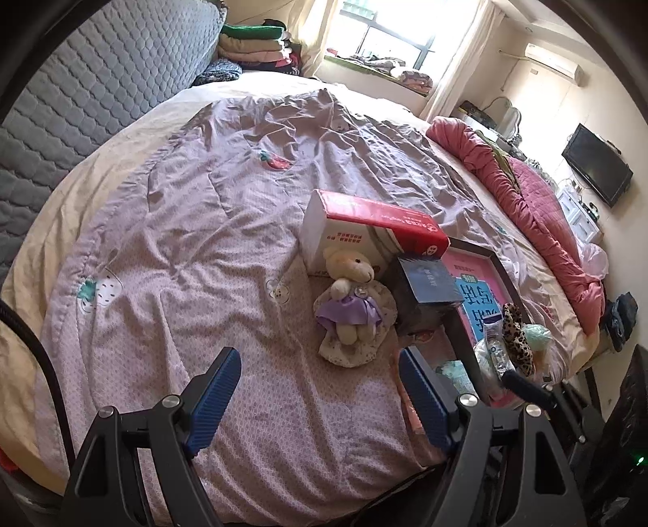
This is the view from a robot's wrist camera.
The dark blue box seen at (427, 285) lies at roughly 10.2 in from the camera.
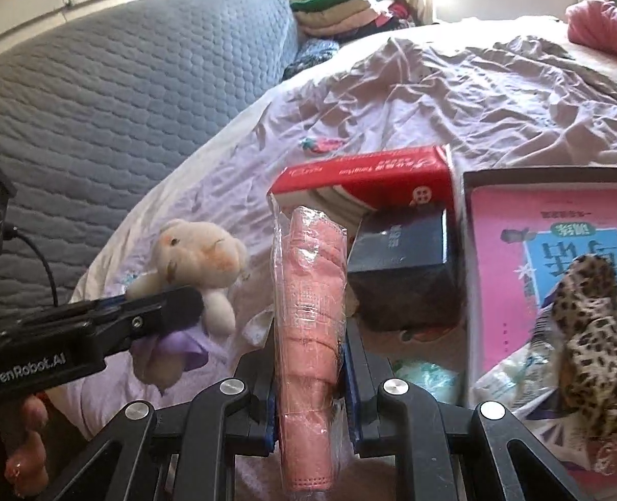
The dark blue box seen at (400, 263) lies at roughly 8.0 in from the camera.
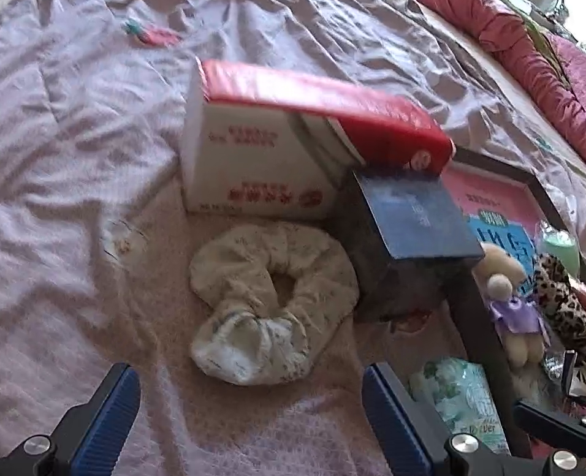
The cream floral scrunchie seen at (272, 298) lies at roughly 7.6 in from the camera.
